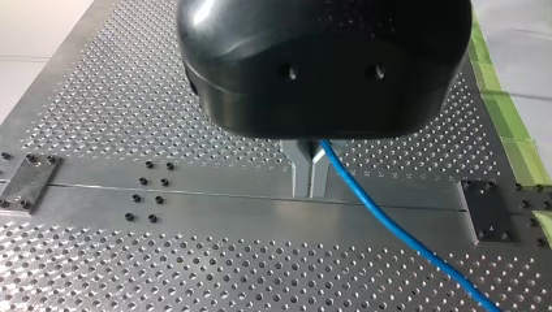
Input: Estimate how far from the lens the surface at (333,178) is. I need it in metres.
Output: 0.566 metres
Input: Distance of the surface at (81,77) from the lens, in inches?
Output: 27.8 inches
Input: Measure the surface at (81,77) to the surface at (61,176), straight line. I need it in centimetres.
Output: 23.1 centimetres
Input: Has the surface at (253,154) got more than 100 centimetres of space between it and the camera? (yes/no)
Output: no
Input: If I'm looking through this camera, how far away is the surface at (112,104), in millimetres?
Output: 662 millimetres
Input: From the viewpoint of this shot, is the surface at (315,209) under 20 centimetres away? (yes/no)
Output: no
